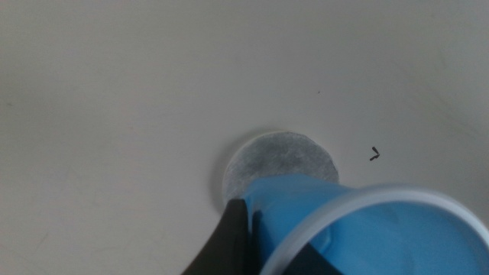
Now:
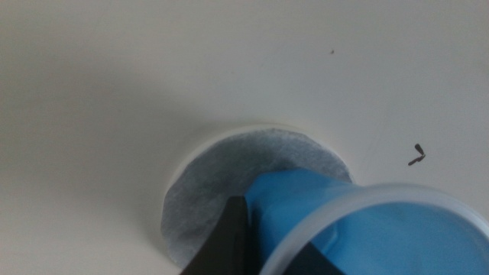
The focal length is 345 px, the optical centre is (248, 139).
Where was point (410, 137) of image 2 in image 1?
[369, 142]
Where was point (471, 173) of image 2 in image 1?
[412, 168]
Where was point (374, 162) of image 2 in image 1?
[348, 157]
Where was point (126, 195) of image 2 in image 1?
[204, 171]
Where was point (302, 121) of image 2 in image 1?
[304, 129]
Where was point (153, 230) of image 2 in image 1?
[217, 194]
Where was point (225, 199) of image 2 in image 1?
[260, 174]
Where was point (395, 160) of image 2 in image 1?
[361, 156]
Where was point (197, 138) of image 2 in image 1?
[246, 137]
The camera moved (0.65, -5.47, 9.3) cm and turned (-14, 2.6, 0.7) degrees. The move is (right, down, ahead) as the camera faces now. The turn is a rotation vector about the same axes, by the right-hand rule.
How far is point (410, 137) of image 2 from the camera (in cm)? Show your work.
Match in image 1: (369, 142)
Lens distortion: small
Without the rotation = (369, 142) rotated by (14, -2.6, -0.7) degrees = (354, 55)
Shift in y = 55 − 137 = -82 px
Pixels from centre = 55 − 139 = -84 px
Depth = (focal length × move down − pixels from centre × move ahead) / shift = (345 × (-5.47) − (-84) × 9.3) / (-82) = (-1887.15 − (-781.2)) / (-82) = -1105.95 / (-82) = 13.5 cm
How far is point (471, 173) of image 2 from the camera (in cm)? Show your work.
Match in image 1: (412, 168)
Lens distortion: small
Without the rotation = (412, 168) rotated by (14, -2.6, -0.7) degrees = (394, 82)
Shift in y = 82 − 173 = -91 px
Pixels from centre = 82 − 139 = -57 px
Depth = (focal length × move down − pixels from centre × move ahead) / shift = (345 × (-5.47) − (-57) × 9.3) / (-91) = (-1887.15 − (-530.1)) / (-91) = -1357.05 / (-91) = 14.9 cm
